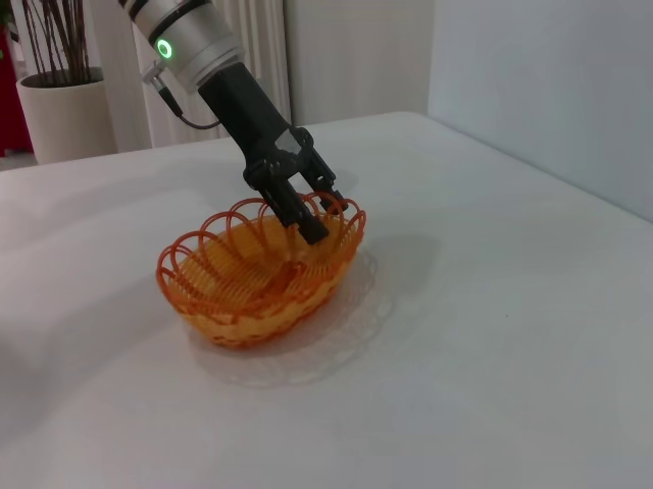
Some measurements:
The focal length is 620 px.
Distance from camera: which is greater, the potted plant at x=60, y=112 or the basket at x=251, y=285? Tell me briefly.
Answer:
The more distant is the potted plant.
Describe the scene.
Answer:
A robot arm with a black gripper reaches down to the rim of an orange woven basket on a white surface. Behind it are a pale curtain and a plant in a large light-coloured pot. A plain pale wall or panel stands on the right.
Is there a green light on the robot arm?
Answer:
Yes, a green ring of light is glowing on the arm.
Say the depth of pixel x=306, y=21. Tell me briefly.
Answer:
Around 1.43 m.
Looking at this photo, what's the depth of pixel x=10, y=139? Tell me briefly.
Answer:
I'd estimate 2.47 m.
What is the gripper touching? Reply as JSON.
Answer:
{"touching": "basket"}
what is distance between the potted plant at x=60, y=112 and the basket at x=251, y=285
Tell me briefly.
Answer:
It's about 1.53 m.
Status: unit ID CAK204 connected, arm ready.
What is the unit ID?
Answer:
The unit ID is CAK204.
